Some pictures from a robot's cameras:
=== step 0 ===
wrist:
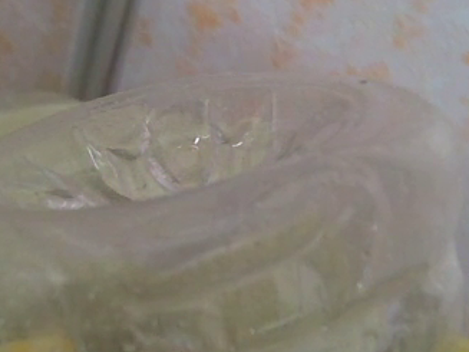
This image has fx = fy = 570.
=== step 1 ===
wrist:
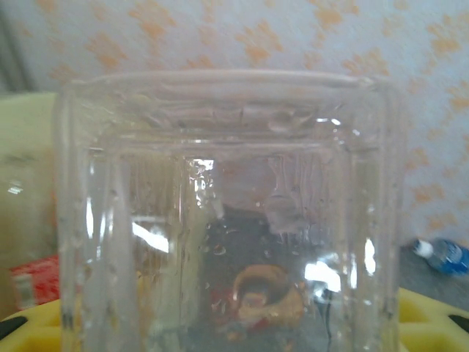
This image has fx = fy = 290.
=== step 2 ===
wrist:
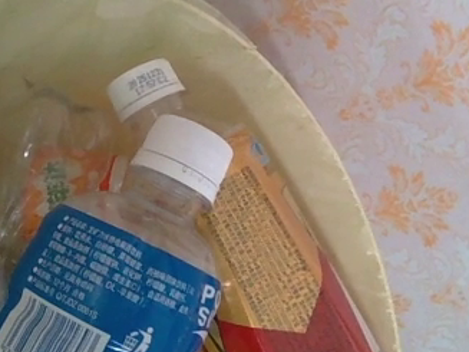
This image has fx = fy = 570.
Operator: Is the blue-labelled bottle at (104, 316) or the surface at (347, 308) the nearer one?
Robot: the blue-labelled bottle at (104, 316)
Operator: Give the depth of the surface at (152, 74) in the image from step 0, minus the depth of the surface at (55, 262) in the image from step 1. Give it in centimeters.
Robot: 20.0 centimeters
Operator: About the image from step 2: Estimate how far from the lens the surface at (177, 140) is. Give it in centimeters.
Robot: roughly 17.8 centimeters
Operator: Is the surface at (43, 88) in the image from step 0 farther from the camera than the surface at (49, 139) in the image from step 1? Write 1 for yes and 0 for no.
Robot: 1
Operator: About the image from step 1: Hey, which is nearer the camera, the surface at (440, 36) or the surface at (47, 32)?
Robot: the surface at (440, 36)
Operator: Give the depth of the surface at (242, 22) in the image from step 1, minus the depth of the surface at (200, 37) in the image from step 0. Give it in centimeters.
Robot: -9.7 centimeters
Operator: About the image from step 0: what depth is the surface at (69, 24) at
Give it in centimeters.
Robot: roughly 45.4 centimeters
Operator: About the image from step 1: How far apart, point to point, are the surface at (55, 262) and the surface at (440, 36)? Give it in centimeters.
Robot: roughly 49.7 centimeters
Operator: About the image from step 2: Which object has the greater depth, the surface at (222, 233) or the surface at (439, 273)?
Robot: the surface at (439, 273)
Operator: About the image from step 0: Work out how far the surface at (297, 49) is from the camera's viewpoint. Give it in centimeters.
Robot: roughly 41.8 centimeters
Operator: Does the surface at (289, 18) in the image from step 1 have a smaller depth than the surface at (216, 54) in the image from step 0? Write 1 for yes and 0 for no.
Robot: 1
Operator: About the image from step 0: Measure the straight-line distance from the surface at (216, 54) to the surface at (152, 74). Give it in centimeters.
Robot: roughly 7.0 centimeters
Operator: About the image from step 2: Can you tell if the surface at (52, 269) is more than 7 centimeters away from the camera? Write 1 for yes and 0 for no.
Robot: 1
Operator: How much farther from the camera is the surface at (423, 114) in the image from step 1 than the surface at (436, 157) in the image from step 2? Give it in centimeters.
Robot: 6.7 centimeters
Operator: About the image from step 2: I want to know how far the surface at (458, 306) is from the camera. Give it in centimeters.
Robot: roughly 38.2 centimeters
